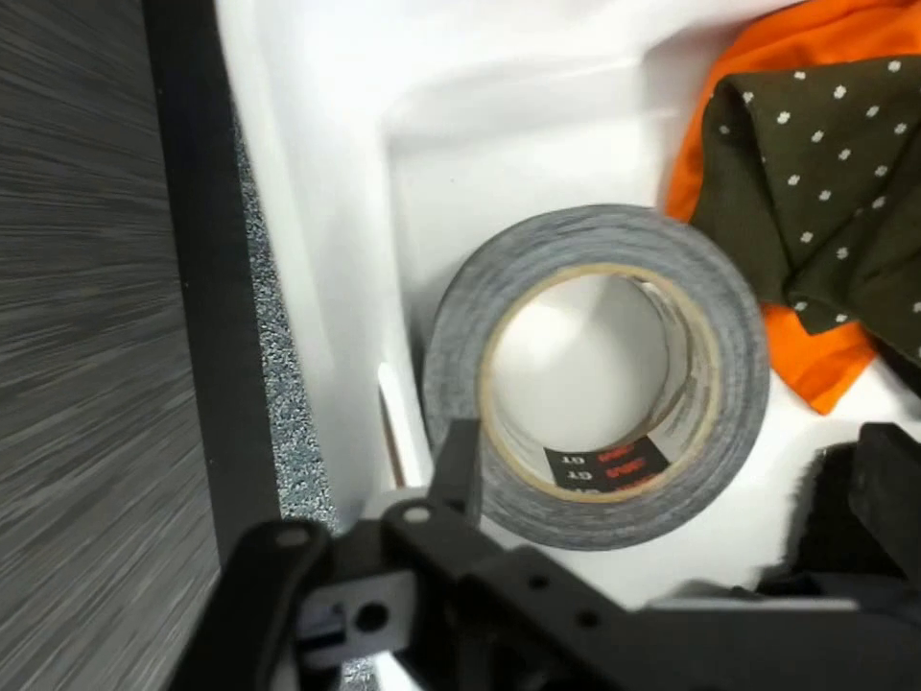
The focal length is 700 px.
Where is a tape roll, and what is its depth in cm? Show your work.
Pixel: (743, 369)
Opposite edges: (422, 403), (767, 353)
Size in the image = sqrt((767 - 422)^2 + (403 - 353)^2) = 349 px
Real size ≈ 11.5 cm
Distance = focal length * real size / size in the image = 700 * 11.5 / 349 = 23.1 cm
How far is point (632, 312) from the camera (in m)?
0.274
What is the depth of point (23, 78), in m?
0.409
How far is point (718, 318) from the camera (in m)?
0.230
